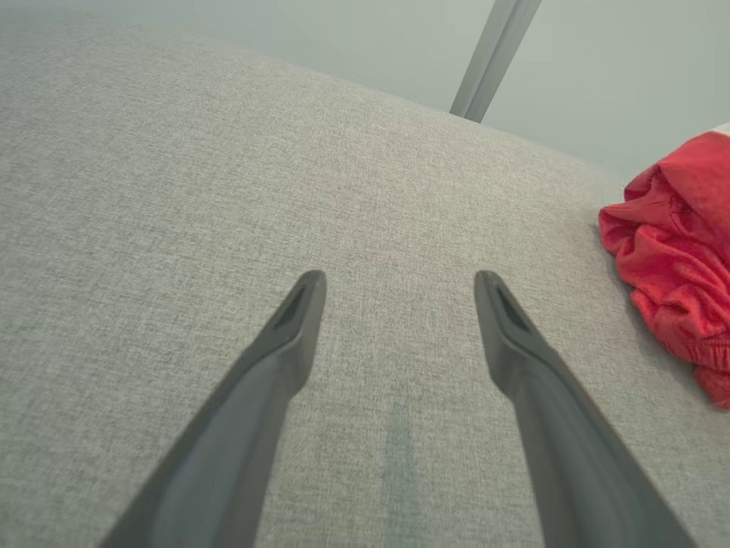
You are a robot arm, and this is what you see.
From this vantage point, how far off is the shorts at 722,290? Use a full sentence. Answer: Relative to the camera, the shorts at 722,290 sits at a depth of 0.172m.
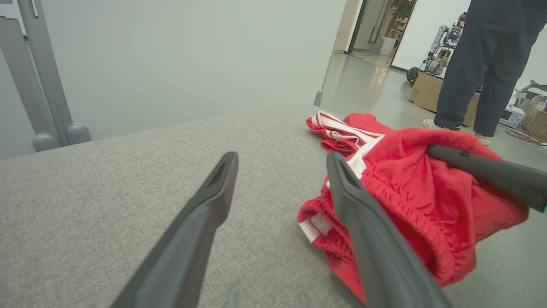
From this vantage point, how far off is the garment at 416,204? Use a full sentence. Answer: Relative to the camera, the garment at 416,204 sits at a depth of 0.154m.
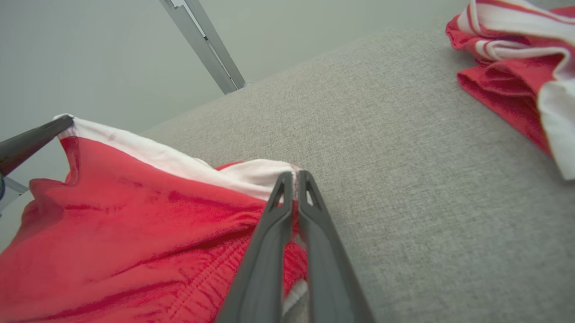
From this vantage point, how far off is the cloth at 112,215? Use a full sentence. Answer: Relative to the camera, the cloth at 112,215 sits at a depth of 0.182m.
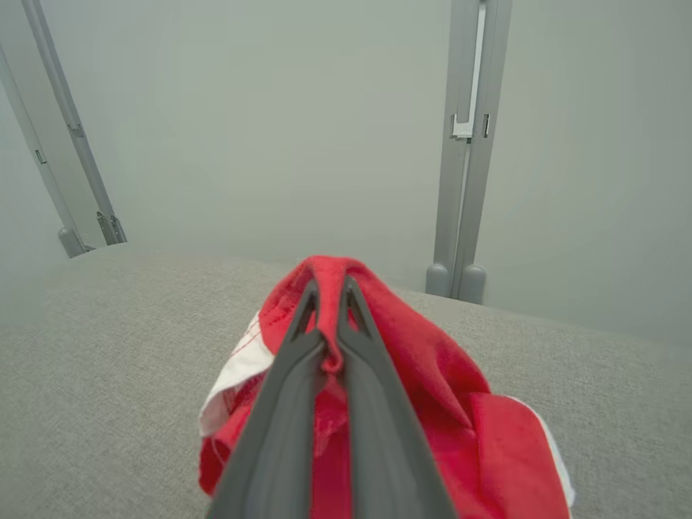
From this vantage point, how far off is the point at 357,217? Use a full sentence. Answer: Relative to the camera, the point at 357,217 sits at a depth of 0.706m.
